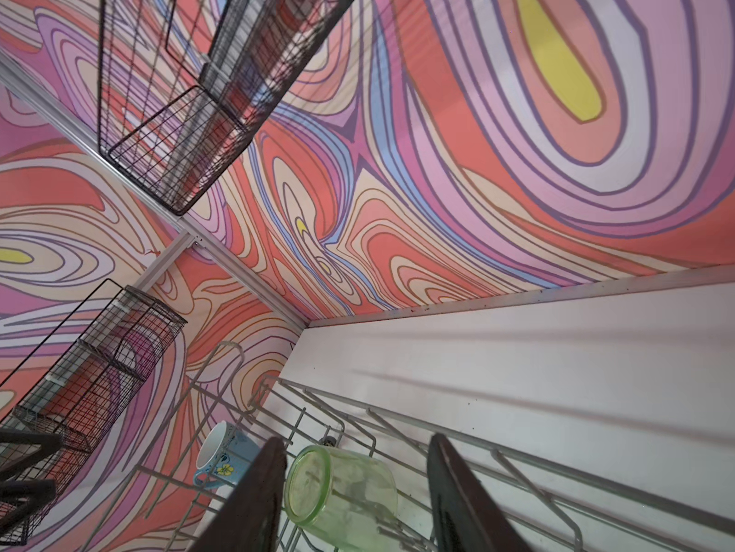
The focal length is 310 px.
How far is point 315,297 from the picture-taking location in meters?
0.780

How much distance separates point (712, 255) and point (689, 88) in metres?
0.165

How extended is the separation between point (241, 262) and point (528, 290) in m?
0.669

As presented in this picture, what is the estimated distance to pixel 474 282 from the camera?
19.58 inches

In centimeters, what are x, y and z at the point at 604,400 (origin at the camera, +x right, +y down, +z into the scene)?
(22.1, 10.9, 30.2)

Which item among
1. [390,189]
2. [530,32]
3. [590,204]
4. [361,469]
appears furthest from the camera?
[390,189]

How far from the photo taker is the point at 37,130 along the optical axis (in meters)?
0.585

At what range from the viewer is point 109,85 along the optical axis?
51.5 cm

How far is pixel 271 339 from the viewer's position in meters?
0.846

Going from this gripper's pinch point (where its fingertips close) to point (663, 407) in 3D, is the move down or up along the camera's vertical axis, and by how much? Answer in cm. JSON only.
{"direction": "down", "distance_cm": 5.2}

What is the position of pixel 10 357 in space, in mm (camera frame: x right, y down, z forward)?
(-638, 135, 511)

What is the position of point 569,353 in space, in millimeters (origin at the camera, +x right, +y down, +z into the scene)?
(219, 80, 349)

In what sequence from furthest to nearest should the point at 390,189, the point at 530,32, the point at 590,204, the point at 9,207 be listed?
the point at 9,207 > the point at 390,189 > the point at 590,204 > the point at 530,32

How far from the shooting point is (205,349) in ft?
2.398

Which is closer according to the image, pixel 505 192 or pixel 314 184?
pixel 505 192

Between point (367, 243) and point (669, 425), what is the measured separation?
0.407 metres

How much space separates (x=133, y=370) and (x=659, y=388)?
0.817m

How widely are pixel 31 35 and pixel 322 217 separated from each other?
0.578 metres

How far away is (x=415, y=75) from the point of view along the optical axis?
0.322 m

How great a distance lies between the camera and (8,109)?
0.562 meters

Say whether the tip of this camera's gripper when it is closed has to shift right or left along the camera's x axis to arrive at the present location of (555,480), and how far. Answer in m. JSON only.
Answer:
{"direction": "right", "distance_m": 0.174}

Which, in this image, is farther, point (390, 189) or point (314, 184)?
point (314, 184)

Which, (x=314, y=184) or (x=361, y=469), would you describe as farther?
(x=314, y=184)

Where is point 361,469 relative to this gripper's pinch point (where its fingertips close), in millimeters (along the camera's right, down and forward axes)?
(0, 130, 214)

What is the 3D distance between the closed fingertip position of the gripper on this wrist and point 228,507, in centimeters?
3.8

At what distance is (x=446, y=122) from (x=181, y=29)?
1.191ft

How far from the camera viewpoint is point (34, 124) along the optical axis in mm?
584
